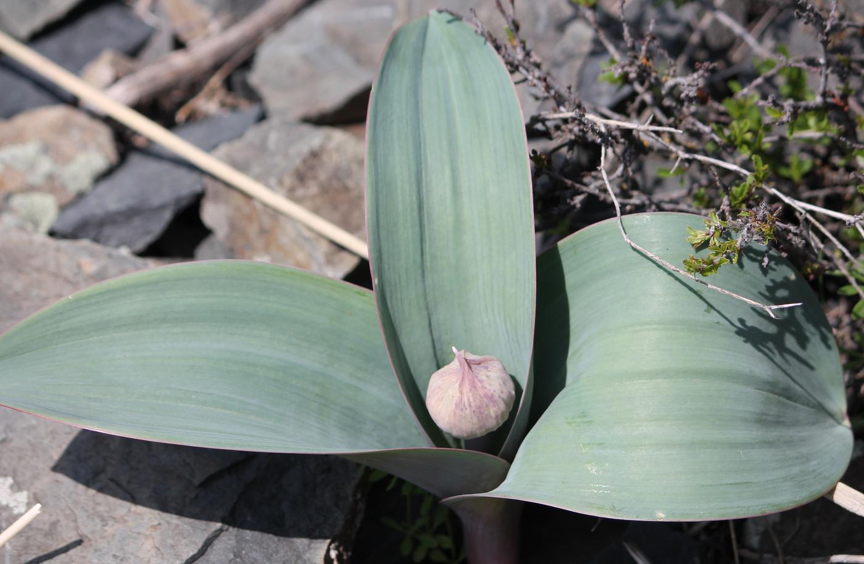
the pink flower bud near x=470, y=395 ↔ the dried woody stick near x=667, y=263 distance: 80 millimetres
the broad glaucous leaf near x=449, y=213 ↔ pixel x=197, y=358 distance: 103 millimetres
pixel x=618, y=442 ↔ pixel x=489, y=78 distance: 142 millimetres
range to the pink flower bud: 337 millimetres
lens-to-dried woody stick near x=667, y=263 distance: 347 millimetres
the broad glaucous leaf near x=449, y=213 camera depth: 373 millimetres
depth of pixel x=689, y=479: 320 millimetres
